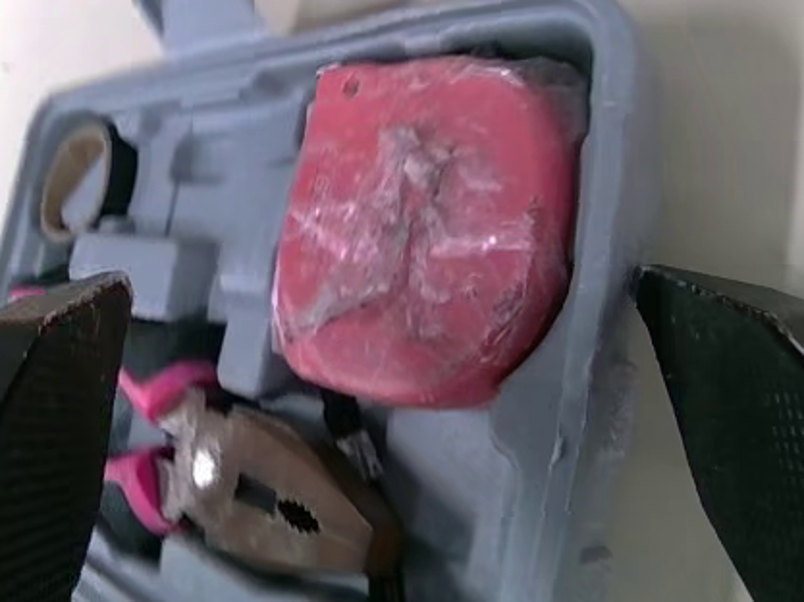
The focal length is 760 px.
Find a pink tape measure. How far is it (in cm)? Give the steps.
Pixel: (423, 234)
Opposite edges: (409, 406), (444, 56)
Size in the image = sqrt((444 - 409)^2 + (406 - 56)^2) = 352 px
True size ≈ 5.4 cm
Depth = focal length * true size / size in the image = 760 * 5.4 / 352 = 11.7 cm
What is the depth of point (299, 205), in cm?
13.7
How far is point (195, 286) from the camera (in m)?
0.171
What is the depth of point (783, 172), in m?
0.098
